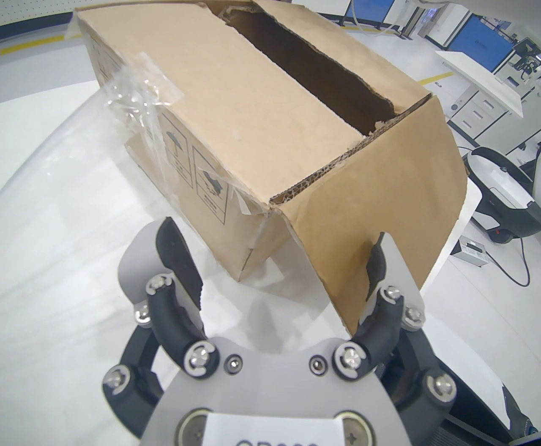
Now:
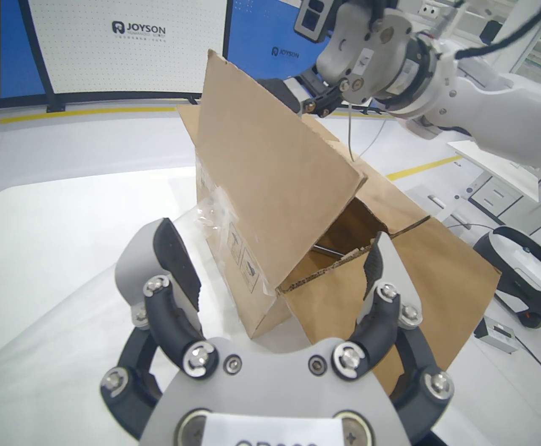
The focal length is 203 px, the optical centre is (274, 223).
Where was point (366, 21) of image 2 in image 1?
out of view
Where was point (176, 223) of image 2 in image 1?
[105, 150]
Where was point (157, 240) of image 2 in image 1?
on the gripper
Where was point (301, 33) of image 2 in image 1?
out of view
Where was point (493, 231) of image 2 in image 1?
[472, 152]
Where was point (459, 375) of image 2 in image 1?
[435, 288]
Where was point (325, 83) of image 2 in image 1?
out of view
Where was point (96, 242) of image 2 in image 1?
out of view
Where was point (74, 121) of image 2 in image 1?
out of view
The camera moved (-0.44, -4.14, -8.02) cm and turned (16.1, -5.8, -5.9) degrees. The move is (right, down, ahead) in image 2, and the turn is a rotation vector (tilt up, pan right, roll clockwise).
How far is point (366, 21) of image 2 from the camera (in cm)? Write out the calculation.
Same point in image 1: out of view, so can't triangulate
Estimated depth: about 13.6 cm
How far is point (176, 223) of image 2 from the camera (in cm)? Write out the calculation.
Same point in image 1: (105, 150)
Lens distortion: too large to triangulate
Estimated depth: about 38.1 cm
